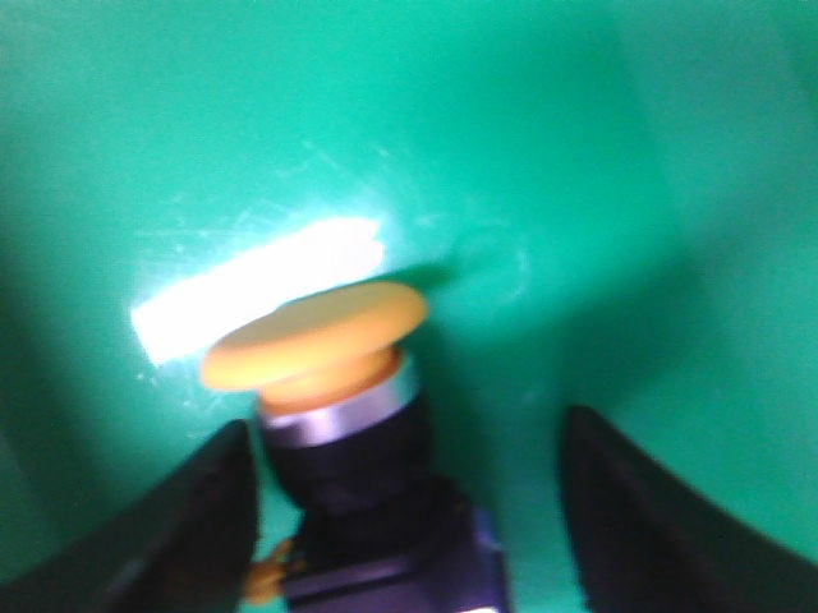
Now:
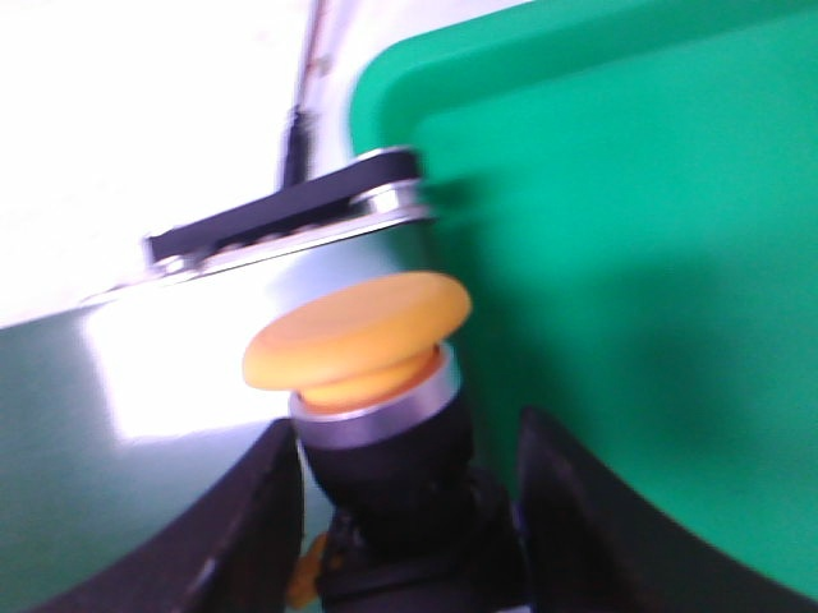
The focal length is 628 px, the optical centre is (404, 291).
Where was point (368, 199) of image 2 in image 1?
out of view
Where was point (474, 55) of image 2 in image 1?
out of view
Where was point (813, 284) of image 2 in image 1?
[630, 164]
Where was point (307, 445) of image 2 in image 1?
on the gripper
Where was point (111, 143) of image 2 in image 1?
out of view
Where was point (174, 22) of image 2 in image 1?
out of view
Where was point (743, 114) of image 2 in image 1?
out of view
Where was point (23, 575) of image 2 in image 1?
out of view
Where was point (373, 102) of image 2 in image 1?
out of view
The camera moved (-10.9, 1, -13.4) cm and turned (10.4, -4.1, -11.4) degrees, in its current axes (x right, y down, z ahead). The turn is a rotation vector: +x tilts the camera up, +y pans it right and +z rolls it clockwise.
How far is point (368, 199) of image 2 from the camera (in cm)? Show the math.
Match in image 1: out of view, so can't triangulate
Depth ≈ 21.5 cm
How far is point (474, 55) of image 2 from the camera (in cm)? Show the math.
Match in image 1: out of view, so can't triangulate
Depth ≈ 25.5 cm
